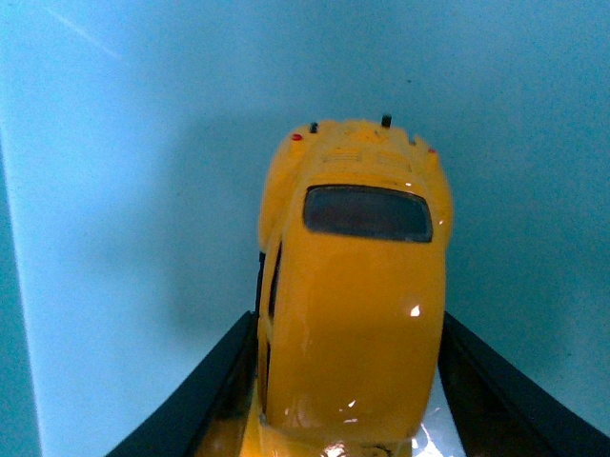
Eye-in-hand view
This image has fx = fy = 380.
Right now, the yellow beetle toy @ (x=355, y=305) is 2.6 cm from the gripper tips.
